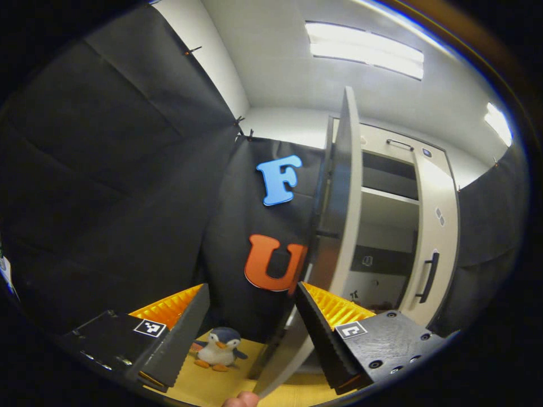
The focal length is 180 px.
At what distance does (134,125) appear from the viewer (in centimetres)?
37.4

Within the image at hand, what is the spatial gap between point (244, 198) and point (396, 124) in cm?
207.1

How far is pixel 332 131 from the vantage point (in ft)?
1.715

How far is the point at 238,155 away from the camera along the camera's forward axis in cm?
104.9

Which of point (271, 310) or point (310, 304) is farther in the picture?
point (271, 310)

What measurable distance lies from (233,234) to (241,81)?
71.80 inches

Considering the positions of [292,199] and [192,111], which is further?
[292,199]

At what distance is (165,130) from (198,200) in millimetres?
392

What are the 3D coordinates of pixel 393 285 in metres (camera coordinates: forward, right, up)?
(0.530, 0.499, -0.364)

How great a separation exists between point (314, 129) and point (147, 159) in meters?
1.686

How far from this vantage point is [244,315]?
29.87 inches

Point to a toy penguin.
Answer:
(220, 347)

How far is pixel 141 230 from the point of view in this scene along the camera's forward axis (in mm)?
481

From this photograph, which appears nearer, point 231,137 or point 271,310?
point 271,310

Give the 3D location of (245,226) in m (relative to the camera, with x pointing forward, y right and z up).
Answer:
(0.922, -0.133, -0.135)

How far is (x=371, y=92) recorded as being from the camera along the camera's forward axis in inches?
51.08

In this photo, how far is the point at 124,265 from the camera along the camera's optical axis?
0.403 metres

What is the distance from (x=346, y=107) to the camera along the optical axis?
28.7 cm
